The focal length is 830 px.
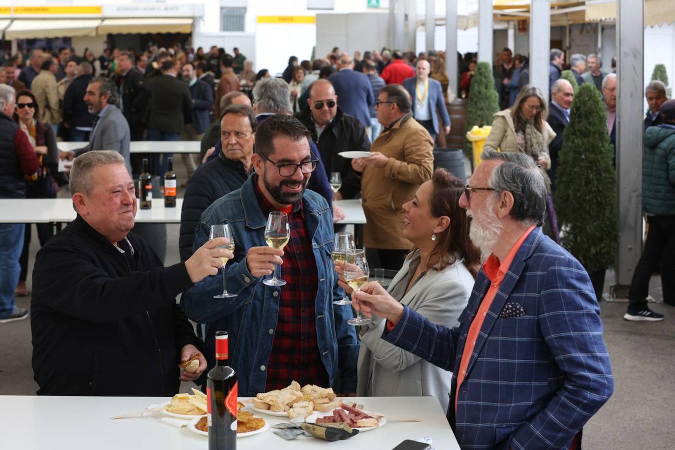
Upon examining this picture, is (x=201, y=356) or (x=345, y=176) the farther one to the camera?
(x=345, y=176)

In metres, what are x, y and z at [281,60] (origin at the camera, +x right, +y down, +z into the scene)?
(-2.14, -6.32, 31.78)

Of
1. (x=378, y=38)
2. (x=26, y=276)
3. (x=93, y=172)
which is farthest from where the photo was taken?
(x=378, y=38)

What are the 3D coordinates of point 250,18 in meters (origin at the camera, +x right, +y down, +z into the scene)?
(-3.63, -8.58, 34.34)

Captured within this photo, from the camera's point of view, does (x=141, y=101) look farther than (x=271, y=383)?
Yes

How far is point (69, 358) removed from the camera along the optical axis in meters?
2.65

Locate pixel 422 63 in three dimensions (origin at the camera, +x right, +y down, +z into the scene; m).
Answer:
(1.15, -2.19, 11.17)

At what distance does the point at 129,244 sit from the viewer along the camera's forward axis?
9.46 ft

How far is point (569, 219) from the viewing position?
22.1 feet

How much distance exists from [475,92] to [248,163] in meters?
9.42

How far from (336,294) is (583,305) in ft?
3.61

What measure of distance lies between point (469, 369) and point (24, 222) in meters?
4.09

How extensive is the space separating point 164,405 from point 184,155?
31.8 feet

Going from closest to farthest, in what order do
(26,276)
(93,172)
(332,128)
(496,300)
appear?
(496,300) → (93,172) → (332,128) → (26,276)

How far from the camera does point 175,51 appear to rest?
22703 mm

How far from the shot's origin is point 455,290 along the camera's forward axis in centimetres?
274

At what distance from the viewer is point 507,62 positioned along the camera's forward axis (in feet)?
54.5

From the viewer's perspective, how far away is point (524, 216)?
2.33 meters

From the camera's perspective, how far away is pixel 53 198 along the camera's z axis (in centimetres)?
697

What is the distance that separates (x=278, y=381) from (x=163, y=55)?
1229 cm

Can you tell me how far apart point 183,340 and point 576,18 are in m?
15.6

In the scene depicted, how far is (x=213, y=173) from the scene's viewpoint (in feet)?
13.6

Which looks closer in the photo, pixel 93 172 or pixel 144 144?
pixel 93 172
